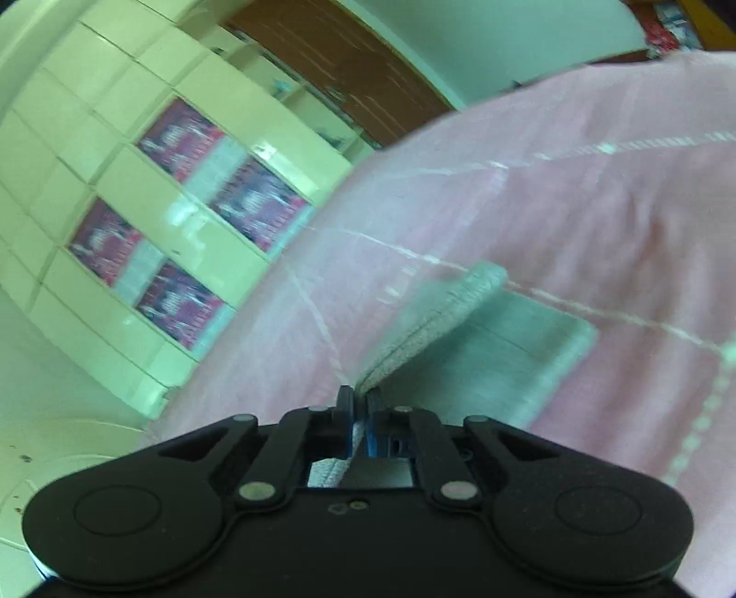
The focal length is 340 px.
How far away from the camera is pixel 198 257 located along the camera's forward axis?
1.79 m

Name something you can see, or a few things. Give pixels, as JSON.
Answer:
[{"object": "pants", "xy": [437, 322]}]

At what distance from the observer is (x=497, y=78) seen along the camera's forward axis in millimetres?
1880

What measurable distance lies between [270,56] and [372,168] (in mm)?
1960

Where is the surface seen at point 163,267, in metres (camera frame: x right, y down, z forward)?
(-1.138, -0.273, 1.735)

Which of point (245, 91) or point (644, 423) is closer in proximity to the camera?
point (644, 423)

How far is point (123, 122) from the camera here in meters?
1.42

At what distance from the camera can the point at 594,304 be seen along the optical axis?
14.6cm

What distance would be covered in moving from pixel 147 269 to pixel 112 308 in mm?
338

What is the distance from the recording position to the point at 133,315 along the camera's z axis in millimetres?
1732

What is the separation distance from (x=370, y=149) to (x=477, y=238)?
2292 millimetres

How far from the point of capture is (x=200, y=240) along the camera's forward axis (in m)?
1.77

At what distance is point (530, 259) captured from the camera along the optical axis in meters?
0.20

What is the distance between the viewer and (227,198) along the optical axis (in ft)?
5.78

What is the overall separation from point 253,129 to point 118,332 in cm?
144.9

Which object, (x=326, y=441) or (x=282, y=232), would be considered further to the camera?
(x=282, y=232)

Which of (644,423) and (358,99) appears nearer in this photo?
(644,423)

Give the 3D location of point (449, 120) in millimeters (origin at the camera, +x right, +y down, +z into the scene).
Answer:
(166, -367, 560)
